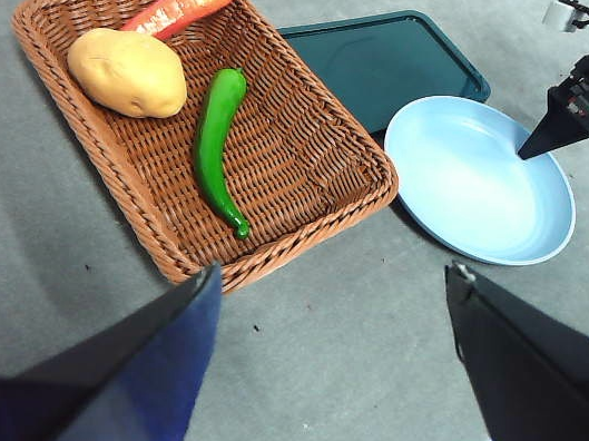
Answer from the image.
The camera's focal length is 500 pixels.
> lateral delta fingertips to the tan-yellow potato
Should be 153 millimeters left.
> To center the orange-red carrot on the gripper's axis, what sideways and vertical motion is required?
You'd go 135 millimeters left and 59 millimeters up.
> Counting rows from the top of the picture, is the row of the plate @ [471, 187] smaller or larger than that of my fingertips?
The row number is smaller for the plate @ [471, 187].
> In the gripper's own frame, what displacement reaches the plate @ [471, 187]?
You'd move 136 millimeters right, 115 millimeters down and 354 millimeters forward.
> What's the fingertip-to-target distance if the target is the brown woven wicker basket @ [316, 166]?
Approximately 307 millimeters.
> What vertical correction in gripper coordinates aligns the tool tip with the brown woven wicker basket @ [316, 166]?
You'd move 73 millimeters down.
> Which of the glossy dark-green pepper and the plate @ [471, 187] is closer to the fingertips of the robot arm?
Pretty sure it's the glossy dark-green pepper.
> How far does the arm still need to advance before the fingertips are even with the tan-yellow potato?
Still 263 millimeters.
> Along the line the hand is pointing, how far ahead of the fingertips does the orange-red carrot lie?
The orange-red carrot is 354 millimeters ahead.
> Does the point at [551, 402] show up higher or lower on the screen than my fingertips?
The point at [551, 402] is lower in the camera image.
